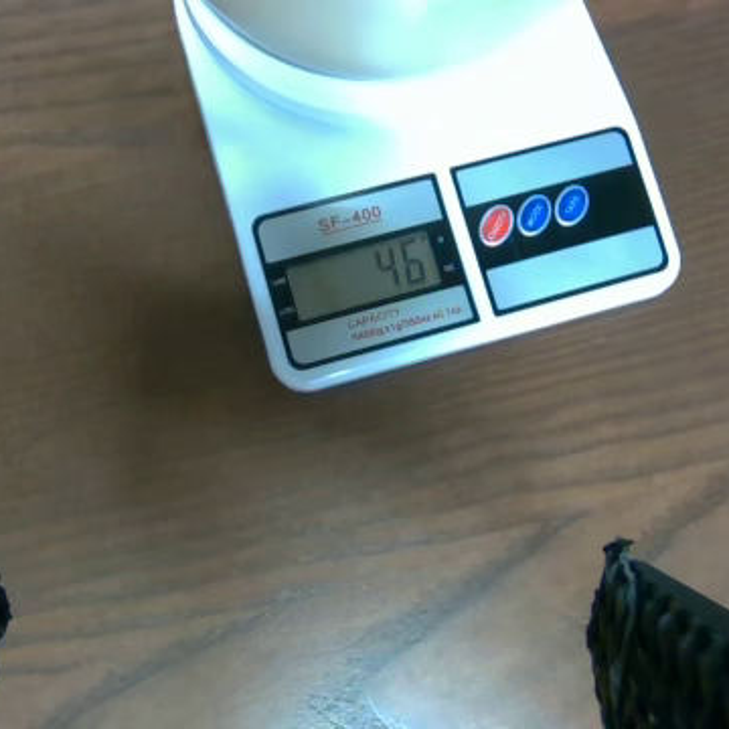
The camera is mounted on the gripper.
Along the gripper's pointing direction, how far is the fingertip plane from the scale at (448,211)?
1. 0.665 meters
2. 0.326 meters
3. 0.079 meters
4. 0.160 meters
4.
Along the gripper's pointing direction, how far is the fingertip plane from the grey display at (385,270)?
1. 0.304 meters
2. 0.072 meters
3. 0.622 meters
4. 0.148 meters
4.
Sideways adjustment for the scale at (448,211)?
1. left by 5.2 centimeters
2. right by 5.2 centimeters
2.
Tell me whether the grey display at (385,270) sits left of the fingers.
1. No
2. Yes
1.
